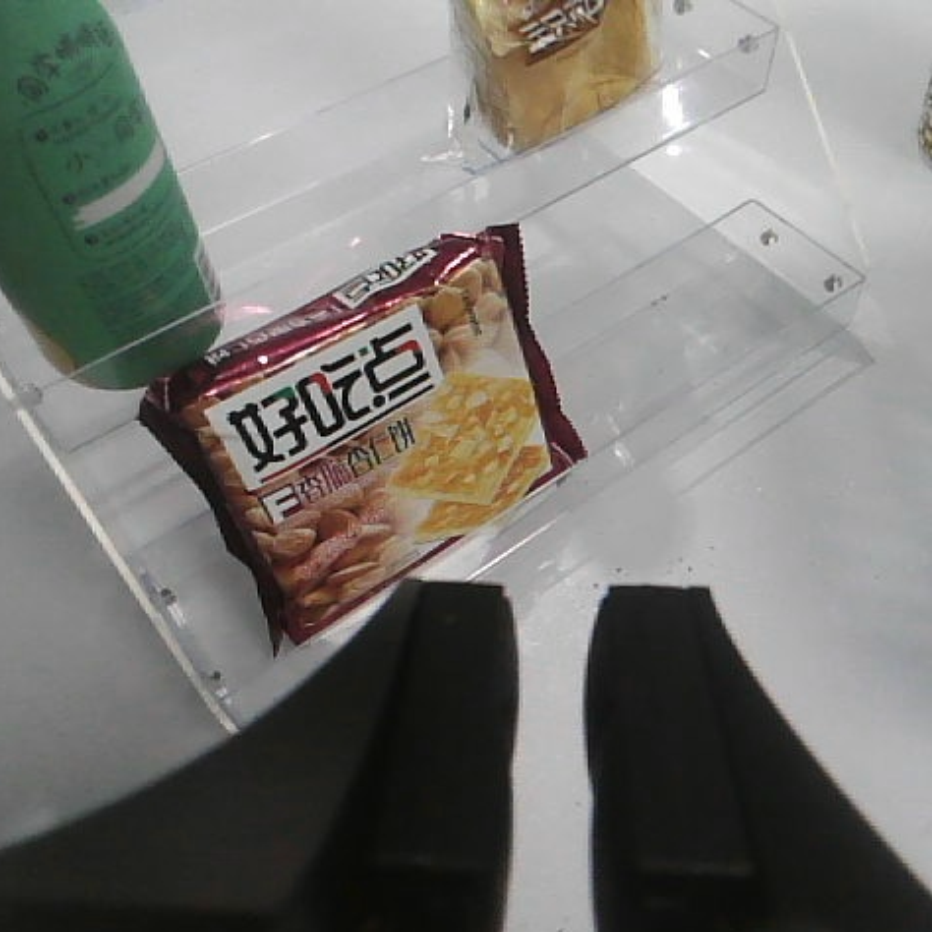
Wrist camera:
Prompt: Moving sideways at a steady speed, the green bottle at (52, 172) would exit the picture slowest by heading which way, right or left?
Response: right

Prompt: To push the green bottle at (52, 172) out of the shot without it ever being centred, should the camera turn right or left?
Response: right

